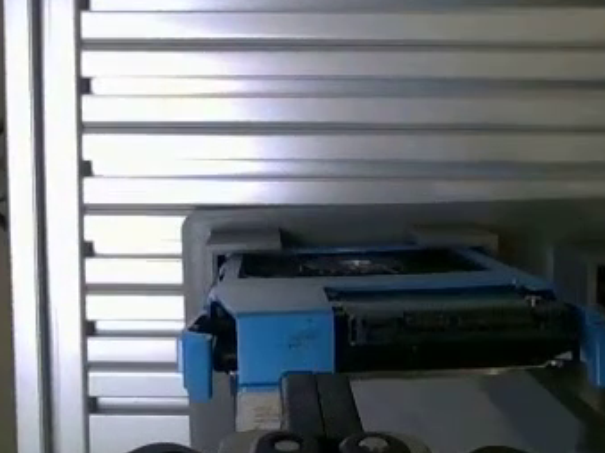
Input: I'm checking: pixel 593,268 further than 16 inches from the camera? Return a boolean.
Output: false
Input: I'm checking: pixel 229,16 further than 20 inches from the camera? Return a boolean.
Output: false
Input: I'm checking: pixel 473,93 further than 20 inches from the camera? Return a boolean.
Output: false
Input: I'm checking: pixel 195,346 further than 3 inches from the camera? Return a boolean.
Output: true
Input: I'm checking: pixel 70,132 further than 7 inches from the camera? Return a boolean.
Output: true
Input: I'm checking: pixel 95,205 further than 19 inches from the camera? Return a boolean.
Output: false
